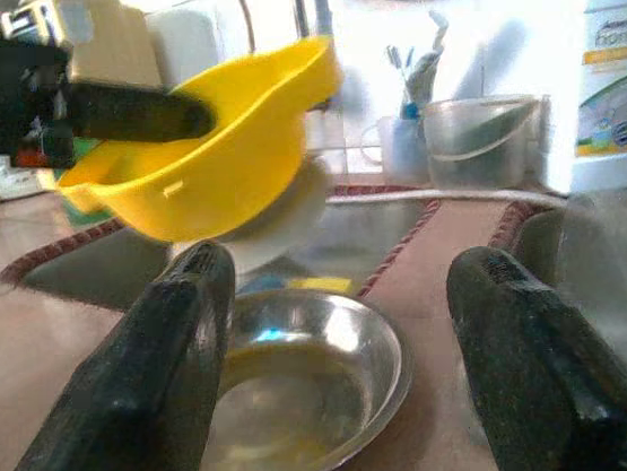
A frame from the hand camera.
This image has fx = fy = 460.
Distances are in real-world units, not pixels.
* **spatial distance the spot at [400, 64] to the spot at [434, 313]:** 30.9 cm.
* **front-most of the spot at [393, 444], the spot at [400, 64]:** The spot at [393, 444].
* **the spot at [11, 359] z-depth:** 31.1 cm.
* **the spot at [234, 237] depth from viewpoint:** 22.0 cm.
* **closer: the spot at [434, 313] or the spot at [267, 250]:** The spot at [267, 250].
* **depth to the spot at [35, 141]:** 21.7 cm.
